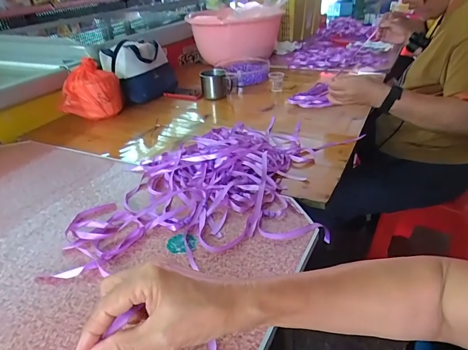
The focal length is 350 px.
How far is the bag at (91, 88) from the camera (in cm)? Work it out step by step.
Edge pixels: (60, 104), (123, 104)
Real size ≈ 18.2 cm
Apparent size = 123 - 60 = 63 px
Depth = focal length × real size / apparent size = 350 × 18.2 / 63 = 101.1 cm
